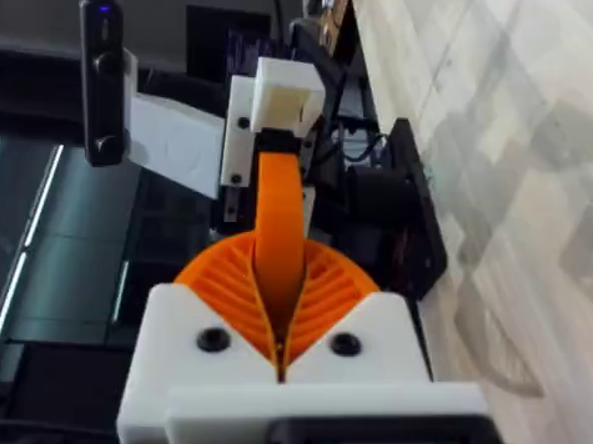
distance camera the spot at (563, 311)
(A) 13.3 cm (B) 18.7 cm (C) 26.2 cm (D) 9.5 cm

C

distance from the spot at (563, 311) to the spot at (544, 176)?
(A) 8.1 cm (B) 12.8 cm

A

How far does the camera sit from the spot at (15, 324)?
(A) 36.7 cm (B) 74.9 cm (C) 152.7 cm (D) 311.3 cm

D

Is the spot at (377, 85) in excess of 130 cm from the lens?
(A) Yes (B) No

B

